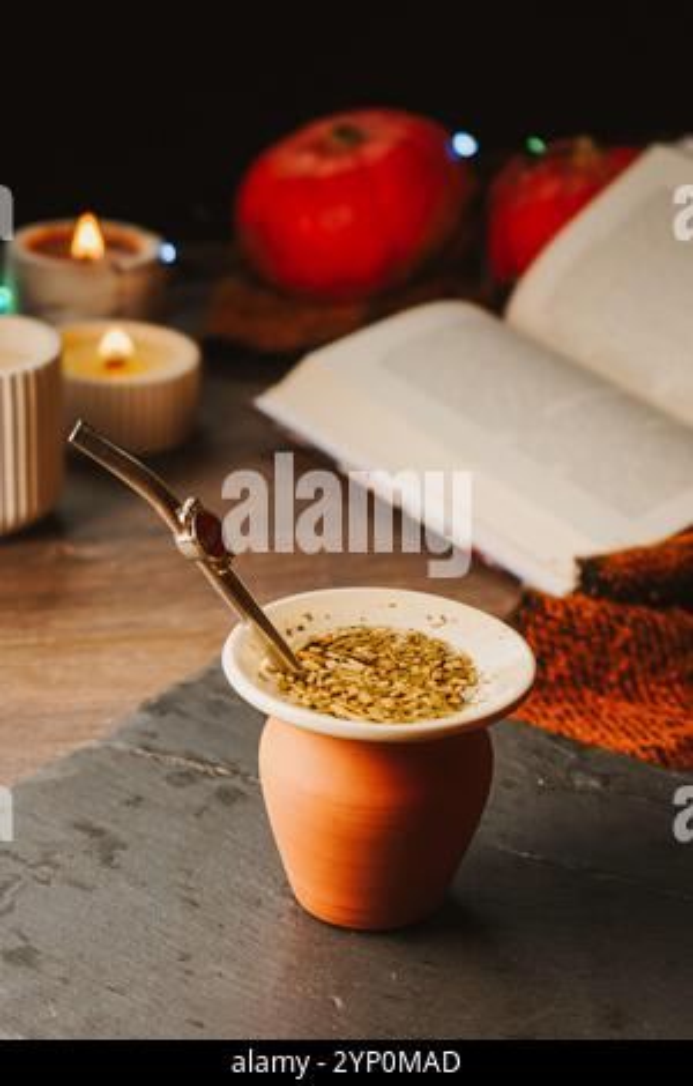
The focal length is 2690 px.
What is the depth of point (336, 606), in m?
0.84
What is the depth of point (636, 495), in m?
1.02
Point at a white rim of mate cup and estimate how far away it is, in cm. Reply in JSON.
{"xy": [400, 613], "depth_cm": 83.6}
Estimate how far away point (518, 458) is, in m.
1.04
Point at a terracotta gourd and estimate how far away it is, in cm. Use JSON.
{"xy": [377, 775], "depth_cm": 78.9}
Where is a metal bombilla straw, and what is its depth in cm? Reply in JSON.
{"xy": [188, 532], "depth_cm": 79.3}
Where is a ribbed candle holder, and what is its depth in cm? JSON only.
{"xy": [132, 382], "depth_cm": 108.5}
